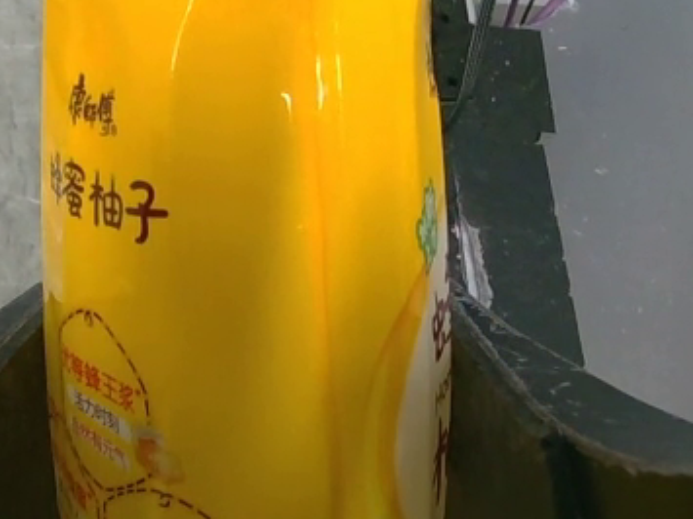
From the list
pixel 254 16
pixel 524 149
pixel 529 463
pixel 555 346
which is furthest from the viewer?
pixel 524 149

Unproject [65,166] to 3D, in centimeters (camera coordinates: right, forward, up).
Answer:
(-3.1, 8.2, 1.0)

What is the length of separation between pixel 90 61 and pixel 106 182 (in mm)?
12

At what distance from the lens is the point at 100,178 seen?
78 millimetres

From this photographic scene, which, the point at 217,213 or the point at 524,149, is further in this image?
the point at 524,149

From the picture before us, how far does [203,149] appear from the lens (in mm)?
74

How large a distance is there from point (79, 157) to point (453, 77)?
0.355 m

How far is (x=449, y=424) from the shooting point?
10.8 cm

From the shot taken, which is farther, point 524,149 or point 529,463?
point 524,149

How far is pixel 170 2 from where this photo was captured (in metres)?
0.070

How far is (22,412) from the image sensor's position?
94 millimetres

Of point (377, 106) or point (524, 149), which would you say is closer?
point (377, 106)

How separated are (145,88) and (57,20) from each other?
1.5 centimetres

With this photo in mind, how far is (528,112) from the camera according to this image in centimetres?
41.9

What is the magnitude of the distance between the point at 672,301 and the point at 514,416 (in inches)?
13.72

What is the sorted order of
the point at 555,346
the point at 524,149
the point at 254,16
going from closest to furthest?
1. the point at 254,16
2. the point at 555,346
3. the point at 524,149

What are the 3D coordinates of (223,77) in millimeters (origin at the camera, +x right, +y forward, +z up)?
(-12, 71, 17)

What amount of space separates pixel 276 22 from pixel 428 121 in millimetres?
25

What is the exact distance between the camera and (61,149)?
0.268 feet

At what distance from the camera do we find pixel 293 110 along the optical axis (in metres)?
0.073

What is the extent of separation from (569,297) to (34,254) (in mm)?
260

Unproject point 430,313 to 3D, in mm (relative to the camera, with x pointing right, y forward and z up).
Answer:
(10, 94, -6)

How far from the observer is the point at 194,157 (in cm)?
7.4
